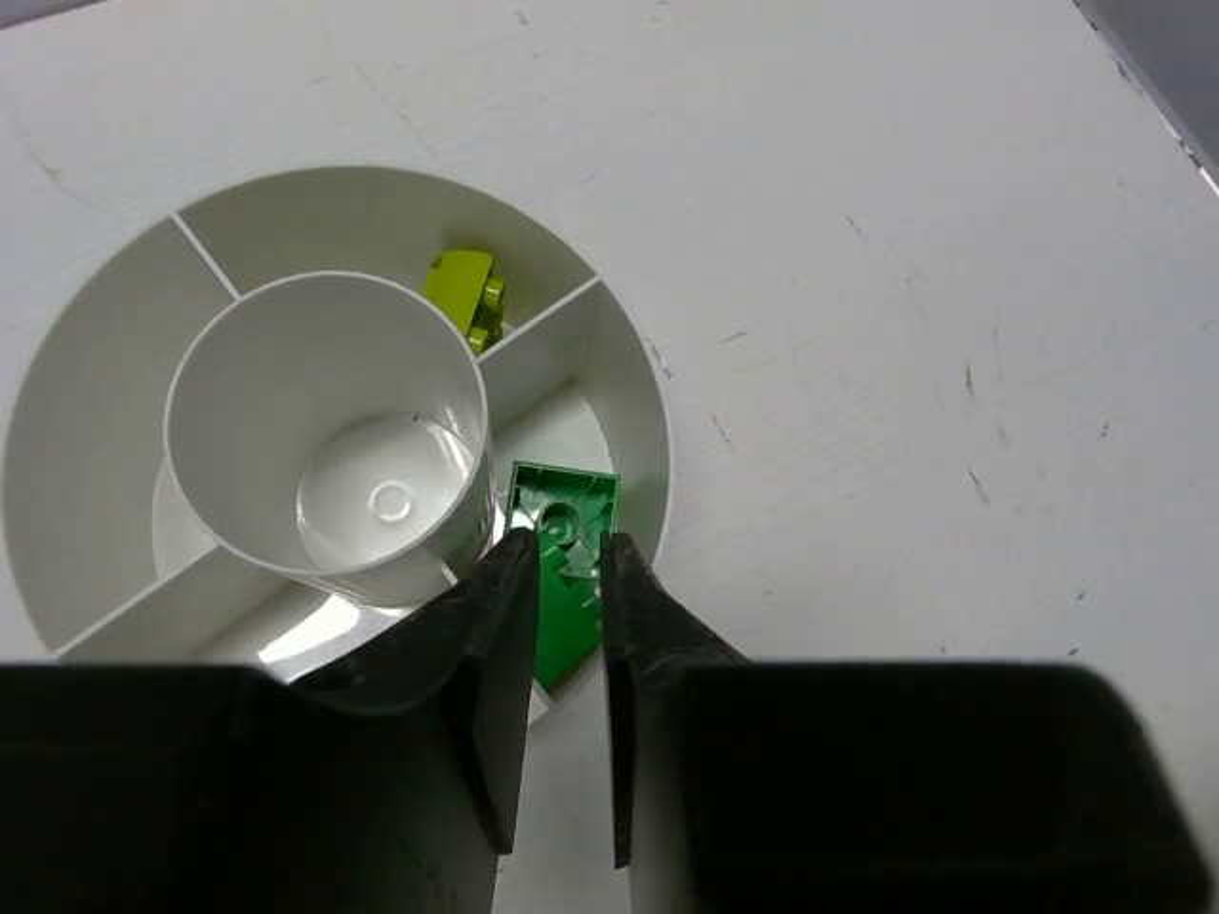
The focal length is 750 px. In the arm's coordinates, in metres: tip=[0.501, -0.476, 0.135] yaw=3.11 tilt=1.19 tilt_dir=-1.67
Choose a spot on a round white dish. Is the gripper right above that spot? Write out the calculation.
Round white dish: pixel (633, 391)
Going straight down, the gripper lands at: (530, 608)
Gap right in the picture ~ 0.022 m
Gap up in the picture ~ 0.052 m
Picture right, in the arm's axes = (cos(yaw), sin(yaw)) = (cos(3.11), sin(3.11)) = (-1.000, 0.032)
Picture up, in the arm's axes = (-sin(yaw), cos(yaw)) = (-0.032, -1.000)
Move = gap right * picture right + gap up * picture up = 0.022 * (-1.000, 0.032) + 0.052 * (-0.032, -1.000) = (-0.024, -0.051) m
Goal = tip + move = (0.501, -0.476) + (-0.024, -0.051) = (0.477, -0.527) m
Distance to move = sqrt((-0.024)**2 + (-0.051)**2) = 0.056 m
Lined up (within 0.02 m)? 0.056 >= 0.02, so no
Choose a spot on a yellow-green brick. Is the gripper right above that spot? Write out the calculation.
Yellow-green brick: pixel (461, 290)
Going straight down, the gripper lands at: (530, 608)
Gap right in the picture ~ -0.025 m
Gap up in the picture ~ 0.075 m
Picture right, in the arm's axes = (cos(yaw), sin(yaw)) = (cos(3.11), sin(3.11)) = (-1.000, 0.032)
Picture up, in the arm's axes = (-sin(yaw), cos(yaw)) = (-0.032, -1.000)
Move = gap right * picture right + gap up * picture up = -0.025 * (-1.000, 0.032) + 0.075 * (-0.032, -1.000) = (0.023, -0.076) m
Goal = tip + move = (0.501, -0.476) + (0.023, -0.076) = (0.524, -0.552) m
Distance to move = sqrt(0.023**2 + (-0.076)**2) = 0.079 m
Lined up (within 0.02 m)? 0.079 >= 0.02, so no
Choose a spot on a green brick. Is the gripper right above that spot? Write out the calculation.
Green brick: pixel (562, 499)
Going straight down, the gripper lands at: (530, 608)
Gap right in the picture ~ 0.006 m
Gap up in the picture ~ 0.026 m
Picture right, in the arm's axes = (cos(yaw), sin(yaw)) = (cos(3.11), sin(3.11)) = (-1.000, 0.032)
Picture up, in the arm's axes = (-sin(yaw), cos(yaw)) = (-0.032, -1.000)
Move = gap right * picture right + gap up * picture up = 0.006 * (-1.000, 0.032) + 0.026 * (-0.032, -1.000) = (-0.007, -0.026) m
Goal = tip + move = (0.501, -0.476) + (-0.007, -0.026) = (0.494, -0.502) m
Distance to move = sqrt((-0.007)**2 + (-0.026)**2) = 0.027 m
Lined up (within 0.02 m)? 0.027 >= 0.02, so no
